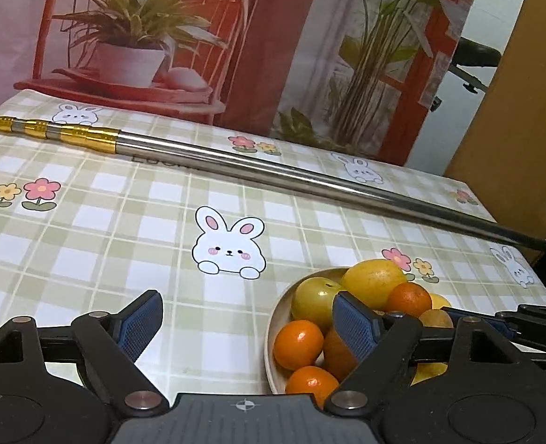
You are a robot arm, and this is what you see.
The direct distance between the long pole near (299, 178) and point (47, 200) works out to 305 mm.
Seen from the camera, point (190, 252) lies at a depth of 324 mm.
From the camera's viewpoint, the closer of point (219, 17) and the long pole near (299, 178) is the long pole near (299, 178).
Out of point (123, 33) and point (47, 200), the one further from the camera is point (123, 33).
Along the optical axis, point (241, 98) lies beyond point (213, 227) by 380 mm.
As the crow flies, point (123, 33) to point (190, 252) is 532 mm.
Point (312, 134) is at a depth of 831 mm.
